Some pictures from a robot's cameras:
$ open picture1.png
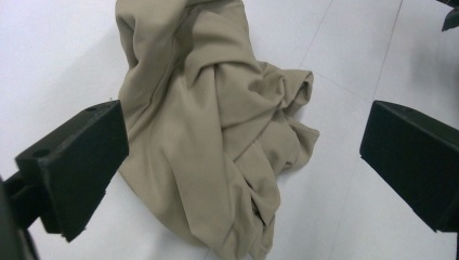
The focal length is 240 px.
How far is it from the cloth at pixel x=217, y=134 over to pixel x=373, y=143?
The distance is about 8.9 cm.
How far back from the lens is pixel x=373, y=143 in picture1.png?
Approximately 8.4 cm.
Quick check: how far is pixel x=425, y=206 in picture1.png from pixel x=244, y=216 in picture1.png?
It's about 10.3 cm.
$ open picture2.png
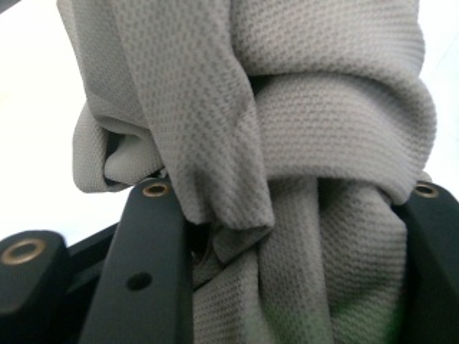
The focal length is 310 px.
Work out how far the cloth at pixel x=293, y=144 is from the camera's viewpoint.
6.0 cm, roughly.
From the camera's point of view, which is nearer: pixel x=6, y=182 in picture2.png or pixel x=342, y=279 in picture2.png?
Looks like pixel x=342, y=279 in picture2.png.
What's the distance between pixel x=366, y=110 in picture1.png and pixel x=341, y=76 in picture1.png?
Just about 4.8 cm.
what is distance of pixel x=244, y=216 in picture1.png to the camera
Around 15.2 cm.
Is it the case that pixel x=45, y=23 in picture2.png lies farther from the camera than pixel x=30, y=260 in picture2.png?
Yes
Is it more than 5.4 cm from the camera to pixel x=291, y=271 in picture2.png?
Yes
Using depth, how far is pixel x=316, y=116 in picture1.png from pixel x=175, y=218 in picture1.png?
approx 17.1 cm
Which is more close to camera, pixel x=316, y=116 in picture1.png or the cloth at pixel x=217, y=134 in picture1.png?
I'd say the cloth at pixel x=217, y=134 in picture1.png.
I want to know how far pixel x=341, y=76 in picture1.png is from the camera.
About 27.4 cm from the camera.
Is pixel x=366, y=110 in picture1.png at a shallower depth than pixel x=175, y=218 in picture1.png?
No
